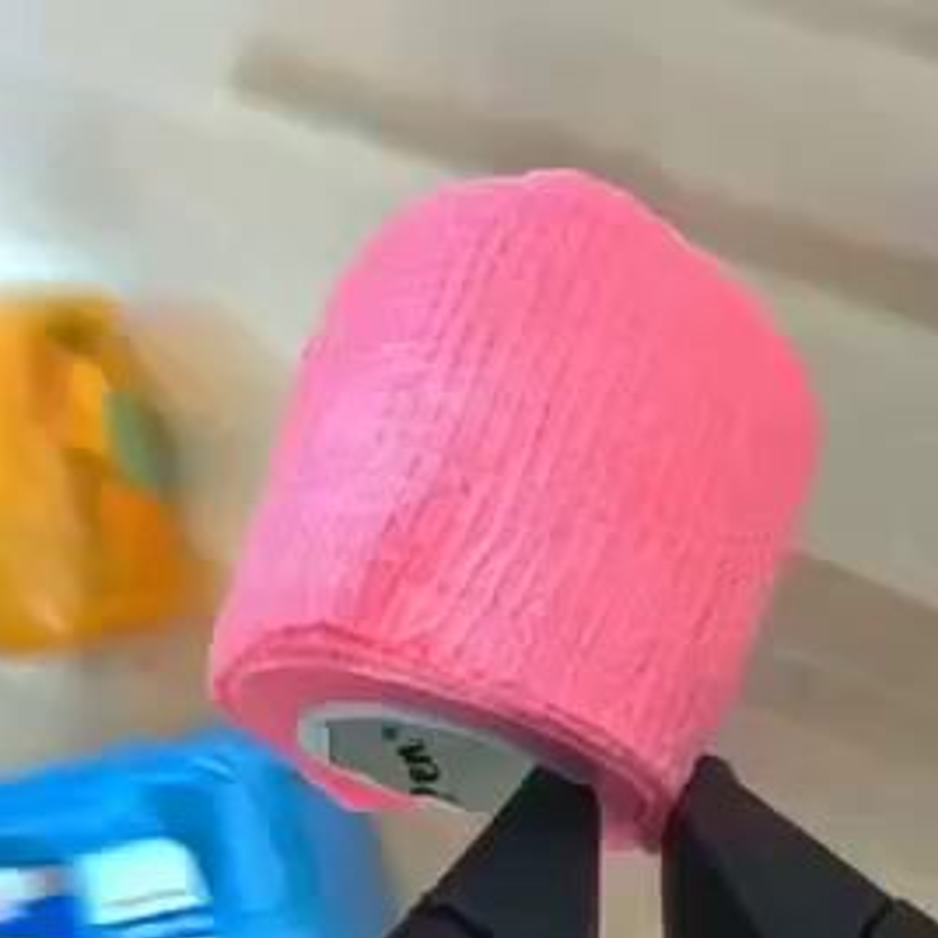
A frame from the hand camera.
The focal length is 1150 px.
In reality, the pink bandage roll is 1.9in wide.
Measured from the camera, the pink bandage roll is 3.8in away.
